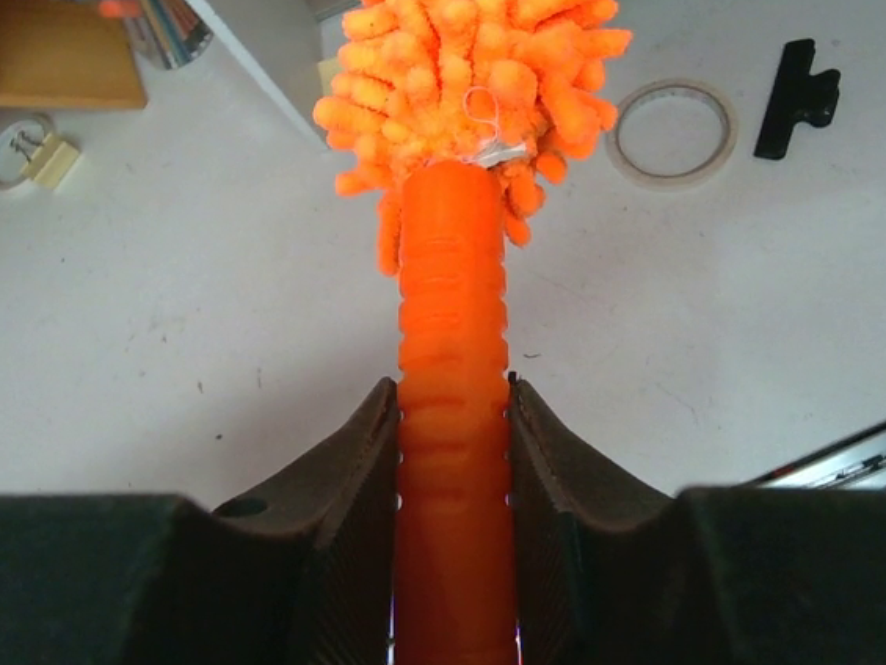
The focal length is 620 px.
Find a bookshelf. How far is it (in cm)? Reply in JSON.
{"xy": [44, 52], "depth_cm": 59.6}
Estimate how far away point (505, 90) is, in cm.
13.9
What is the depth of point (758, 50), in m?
0.468
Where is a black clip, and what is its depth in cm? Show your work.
Pixel: (803, 98)
Opposite edges: (772, 94), (834, 112)
Size in the image = √((834 − 772)² + (112 − 94)²) = 65 px
True size ≈ 4.3 cm
Distance from the camera = focal length × true size / size in the image = 620 × 4.3 / 65 = 41.0 cm
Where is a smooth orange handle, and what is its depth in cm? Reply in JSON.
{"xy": [455, 601], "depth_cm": 11.9}
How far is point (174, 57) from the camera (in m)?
0.625
